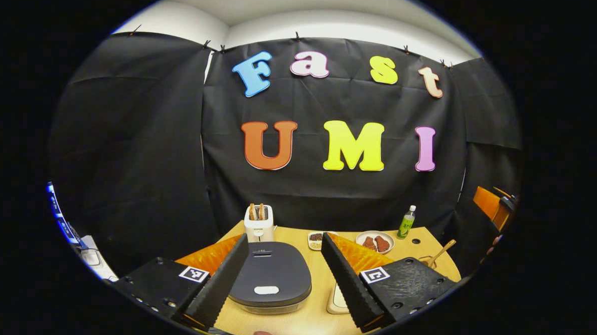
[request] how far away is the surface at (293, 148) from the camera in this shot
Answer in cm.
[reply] 84.6 centimeters.
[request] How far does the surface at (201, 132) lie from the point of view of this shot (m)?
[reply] 0.847 meters.
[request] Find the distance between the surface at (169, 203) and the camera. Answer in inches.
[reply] 25.4 inches.
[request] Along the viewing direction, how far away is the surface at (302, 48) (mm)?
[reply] 738 millimeters.
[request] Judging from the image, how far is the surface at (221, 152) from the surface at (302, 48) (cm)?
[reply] 90.7 centimeters.
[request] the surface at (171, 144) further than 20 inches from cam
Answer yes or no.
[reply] Yes.
